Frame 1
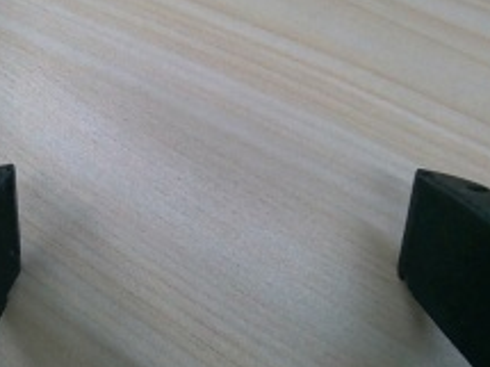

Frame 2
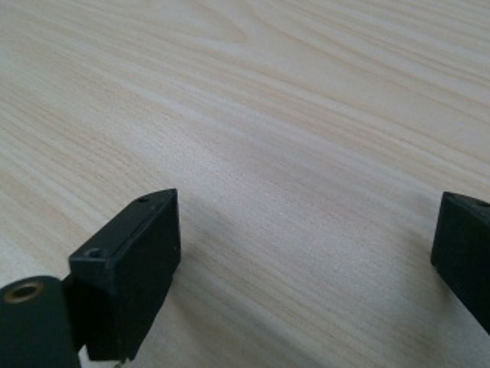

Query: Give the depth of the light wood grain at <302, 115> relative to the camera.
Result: 13.1 cm.
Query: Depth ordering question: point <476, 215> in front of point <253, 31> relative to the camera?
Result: Yes.
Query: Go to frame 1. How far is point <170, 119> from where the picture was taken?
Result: 12.1 cm.
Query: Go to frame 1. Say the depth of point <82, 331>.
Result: 9.7 cm.
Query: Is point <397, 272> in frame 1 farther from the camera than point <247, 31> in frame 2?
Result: No.
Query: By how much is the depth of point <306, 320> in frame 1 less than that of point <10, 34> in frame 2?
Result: 6.1 cm.
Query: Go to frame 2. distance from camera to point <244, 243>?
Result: 10.8 cm.
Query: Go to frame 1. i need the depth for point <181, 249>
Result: 10.7 cm.
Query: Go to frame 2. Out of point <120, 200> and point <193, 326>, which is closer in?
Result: Point <193, 326>.
